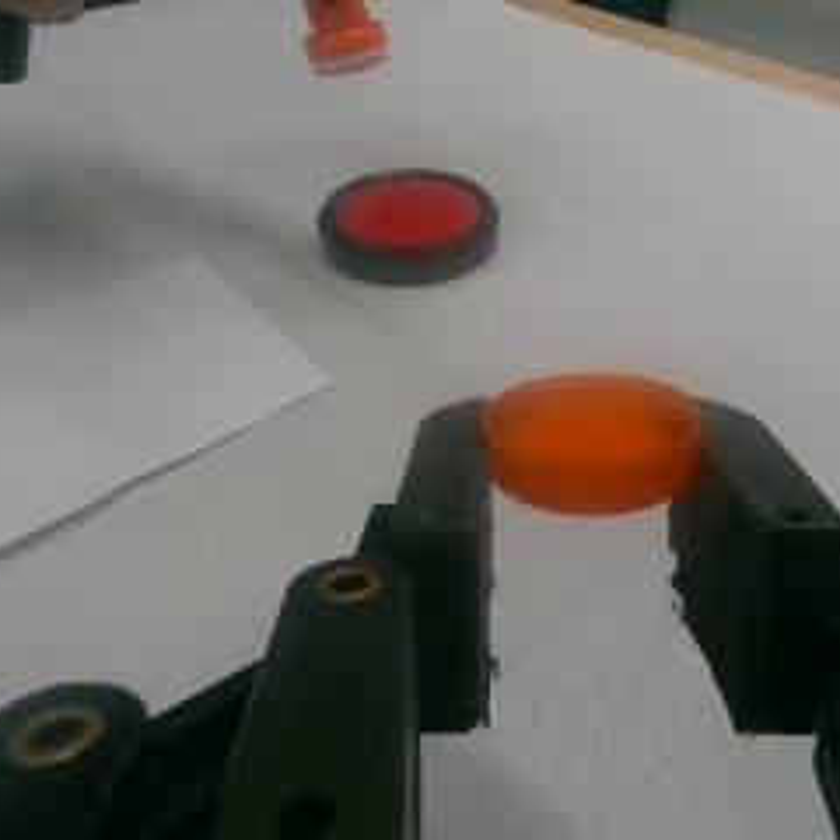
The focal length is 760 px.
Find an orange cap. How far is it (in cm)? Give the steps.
Location: (344, 43)
Opposite edges: (309, 38), (383, 38)
Size in the image = 383 − 309 = 74 px
Actual size ≈ 2.3 cm
Distance = focal length × actual size / size in the image = 760 × 2.3 / 74 = 23.6 cm
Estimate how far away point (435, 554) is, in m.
0.072
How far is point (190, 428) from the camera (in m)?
0.222
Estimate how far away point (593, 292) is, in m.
0.276
